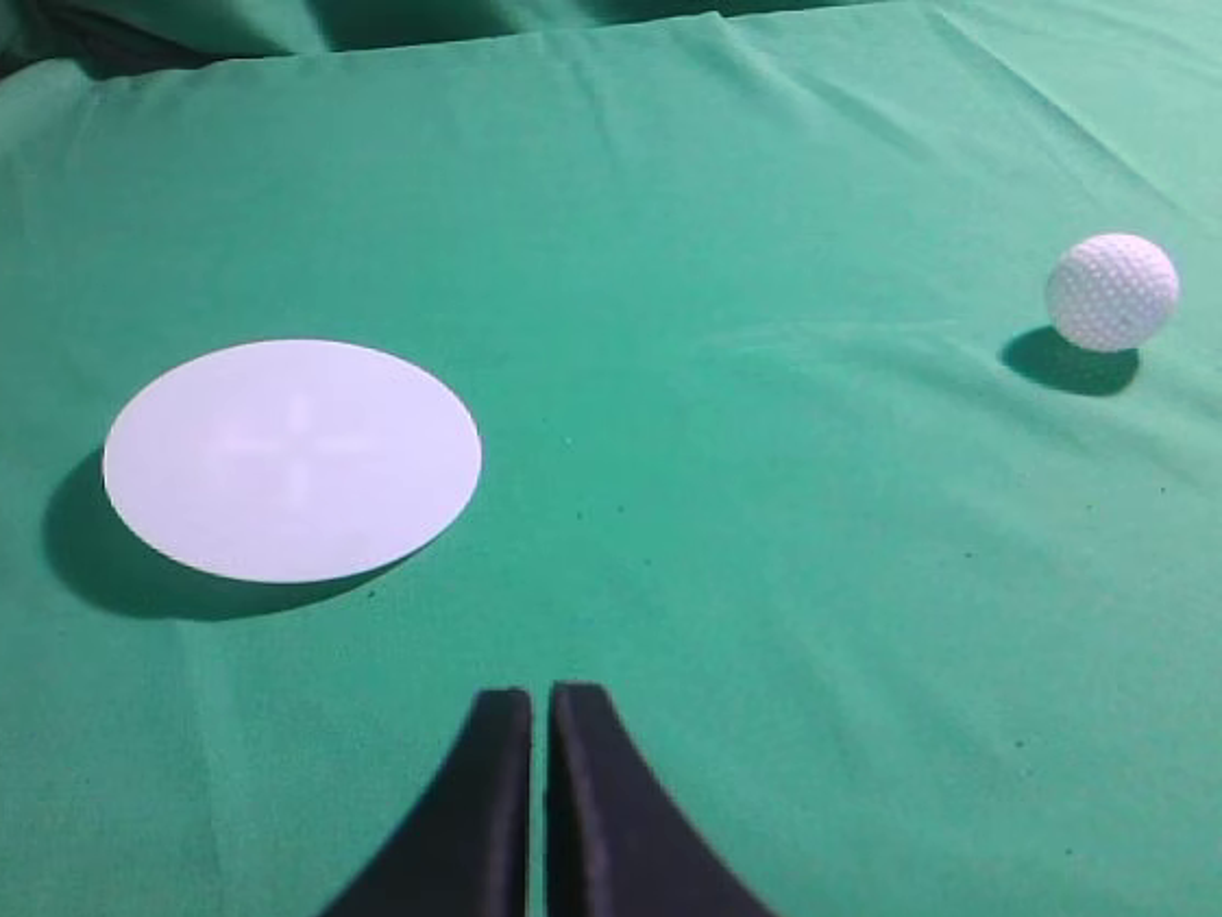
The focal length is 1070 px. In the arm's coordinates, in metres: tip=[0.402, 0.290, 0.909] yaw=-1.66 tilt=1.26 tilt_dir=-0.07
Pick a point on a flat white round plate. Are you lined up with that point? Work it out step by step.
Flat white round plate: at (290, 458)
Where the gripper would land if lowered vertically: below the picture
Offset right in the picture ~ -0.085 m
Offset up in the picture ~ 0.200 m
Picture right, in the arm's axes = (cos(yaw), sin(yaw)) = (cos(-1.66), sin(-1.66)) = (-0.089, -0.996)
Picture up, in the arm's axes = (-sin(yaw), cos(yaw)) = (0.996, -0.089)
Move = offset right * picture right + offset up * picture up = -0.085 * (-0.089, -0.996) + 0.200 * (0.996, -0.089) = (0.207, 0.067) m
Goal = tip + move = (0.402, 0.290) + (0.207, 0.067) = (0.609, 0.357) m
Distance to move = sqrt(0.207**2 + 0.067**2) = 0.218 m
Lined up (within 0.02 m)? 0.218 >= 0.02, so no
